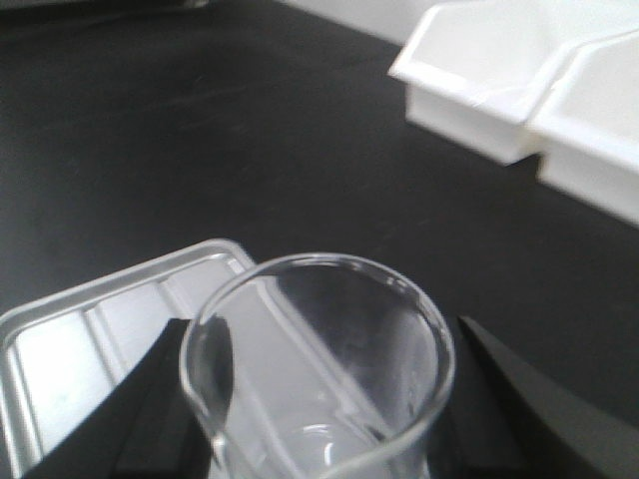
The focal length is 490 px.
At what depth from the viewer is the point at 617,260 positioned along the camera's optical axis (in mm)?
365

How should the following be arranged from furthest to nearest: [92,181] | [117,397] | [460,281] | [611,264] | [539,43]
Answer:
[539,43] → [92,181] → [611,264] → [460,281] → [117,397]

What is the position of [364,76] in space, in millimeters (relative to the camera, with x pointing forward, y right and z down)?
(666, 60, -199)

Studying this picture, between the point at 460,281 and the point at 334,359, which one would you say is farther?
the point at 460,281

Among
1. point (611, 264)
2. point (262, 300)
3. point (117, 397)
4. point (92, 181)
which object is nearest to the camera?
point (117, 397)

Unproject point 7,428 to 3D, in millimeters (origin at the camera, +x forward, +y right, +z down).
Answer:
(227, -143, 94)

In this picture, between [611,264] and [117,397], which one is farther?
[611,264]

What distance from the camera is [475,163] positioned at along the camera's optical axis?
477 millimetres

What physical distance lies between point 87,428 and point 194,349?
0.025 metres

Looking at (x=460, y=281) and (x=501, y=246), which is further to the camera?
(x=501, y=246)

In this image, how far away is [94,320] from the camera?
0.936 feet

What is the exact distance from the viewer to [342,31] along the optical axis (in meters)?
0.851

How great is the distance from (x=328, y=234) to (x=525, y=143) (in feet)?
0.623

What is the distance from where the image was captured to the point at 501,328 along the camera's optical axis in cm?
30.2

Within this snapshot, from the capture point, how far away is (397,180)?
1.450 ft

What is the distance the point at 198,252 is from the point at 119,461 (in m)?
0.273

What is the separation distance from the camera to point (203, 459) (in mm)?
84

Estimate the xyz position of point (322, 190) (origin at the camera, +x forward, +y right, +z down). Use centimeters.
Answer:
(42.0, 0.2, -2.9)

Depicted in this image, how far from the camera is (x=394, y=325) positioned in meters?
0.117

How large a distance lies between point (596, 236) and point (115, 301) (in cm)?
35.3

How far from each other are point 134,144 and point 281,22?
50.9 centimetres

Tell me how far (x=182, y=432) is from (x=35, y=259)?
11.81 inches

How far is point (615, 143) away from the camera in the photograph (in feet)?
1.224
